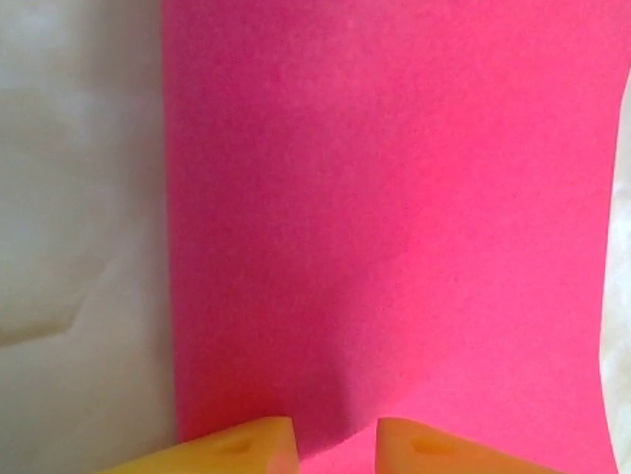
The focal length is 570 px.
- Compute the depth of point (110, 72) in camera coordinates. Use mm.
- ~65mm.
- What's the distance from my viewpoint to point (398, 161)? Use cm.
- ~8.7cm.
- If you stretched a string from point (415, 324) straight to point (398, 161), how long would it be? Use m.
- ~0.030m.
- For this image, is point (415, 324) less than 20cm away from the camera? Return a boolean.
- True
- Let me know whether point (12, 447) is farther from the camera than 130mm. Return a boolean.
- False
